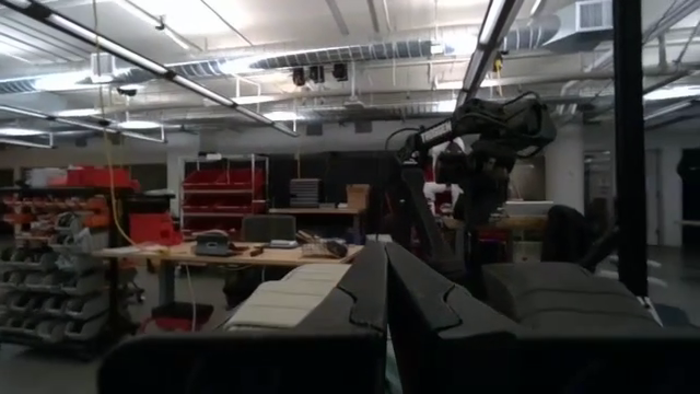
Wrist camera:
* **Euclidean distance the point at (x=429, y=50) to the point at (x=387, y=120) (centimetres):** 155
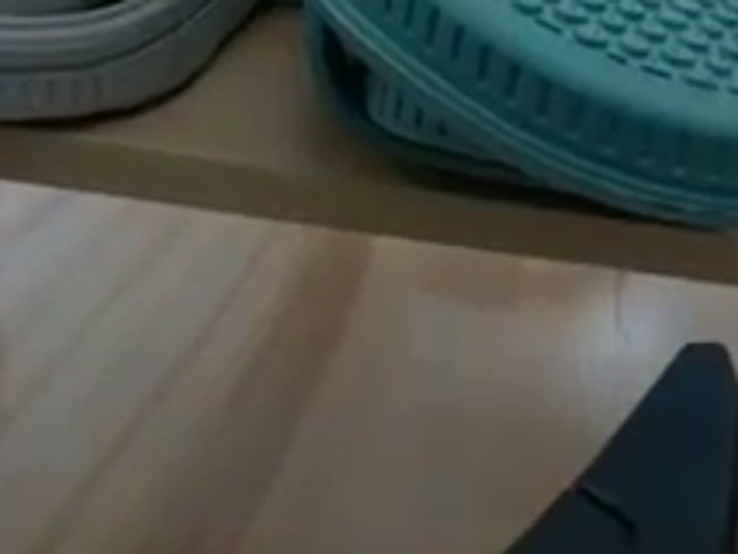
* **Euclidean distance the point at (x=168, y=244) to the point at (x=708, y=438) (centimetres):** 46
